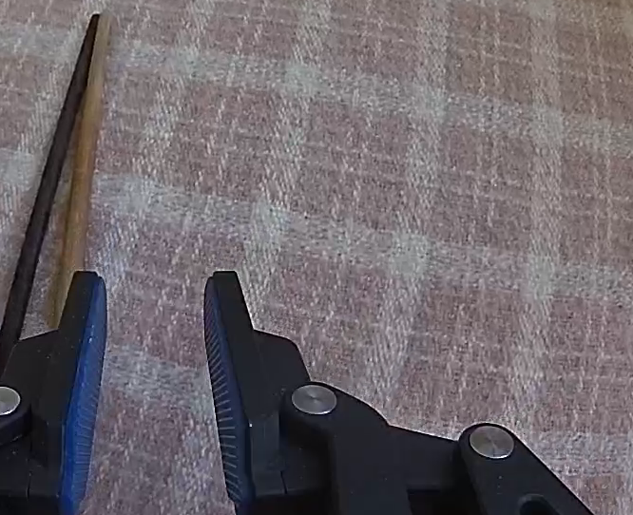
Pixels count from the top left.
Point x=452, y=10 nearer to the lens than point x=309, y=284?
No
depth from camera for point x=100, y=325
10.4 centimetres
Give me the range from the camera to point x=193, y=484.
14.1 centimetres
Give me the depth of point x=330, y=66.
17.5 centimetres
